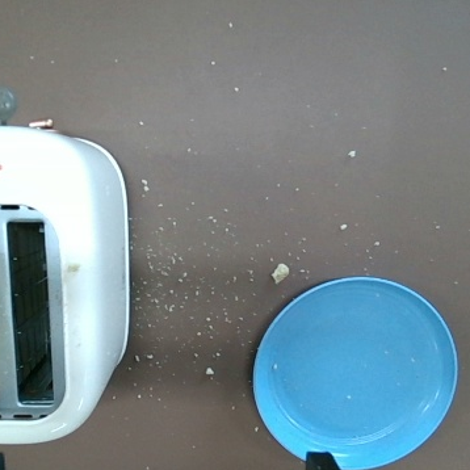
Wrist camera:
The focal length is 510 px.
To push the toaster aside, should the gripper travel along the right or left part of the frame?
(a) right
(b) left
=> b
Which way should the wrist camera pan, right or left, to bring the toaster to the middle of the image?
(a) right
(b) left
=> b
